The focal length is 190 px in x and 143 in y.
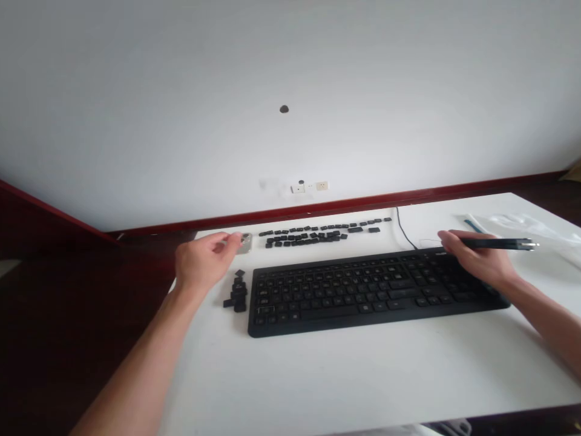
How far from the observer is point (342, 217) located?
49.9 centimetres

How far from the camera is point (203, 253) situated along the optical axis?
0.932 feet

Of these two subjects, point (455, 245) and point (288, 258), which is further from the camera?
point (288, 258)

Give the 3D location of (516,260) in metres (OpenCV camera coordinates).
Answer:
(0.440, 0.109, 0.325)

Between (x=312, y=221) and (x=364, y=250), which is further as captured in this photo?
(x=312, y=221)

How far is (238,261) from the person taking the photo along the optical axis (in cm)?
44.2

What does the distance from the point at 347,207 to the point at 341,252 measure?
1090 mm

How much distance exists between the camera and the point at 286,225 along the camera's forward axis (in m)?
0.513

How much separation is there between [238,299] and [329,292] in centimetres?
17.3

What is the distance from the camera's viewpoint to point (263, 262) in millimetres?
421

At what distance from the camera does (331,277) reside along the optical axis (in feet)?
1.172

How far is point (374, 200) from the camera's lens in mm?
1343

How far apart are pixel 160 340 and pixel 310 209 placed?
1.224 m

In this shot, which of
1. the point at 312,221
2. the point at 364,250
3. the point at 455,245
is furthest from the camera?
the point at 312,221

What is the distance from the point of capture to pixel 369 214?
0.489m

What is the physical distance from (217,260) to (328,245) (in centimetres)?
23.9

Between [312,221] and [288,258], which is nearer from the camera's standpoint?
[288,258]

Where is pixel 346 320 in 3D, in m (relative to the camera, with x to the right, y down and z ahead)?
(0.090, 0.216, 0.292)

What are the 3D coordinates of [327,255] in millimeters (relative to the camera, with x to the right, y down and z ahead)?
(81, 108, 401)

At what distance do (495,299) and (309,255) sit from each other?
0.323 metres

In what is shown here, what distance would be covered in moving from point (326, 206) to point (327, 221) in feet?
3.101

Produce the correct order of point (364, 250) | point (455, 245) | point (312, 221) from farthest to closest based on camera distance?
point (312, 221), point (364, 250), point (455, 245)

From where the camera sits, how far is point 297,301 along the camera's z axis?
0.330 metres
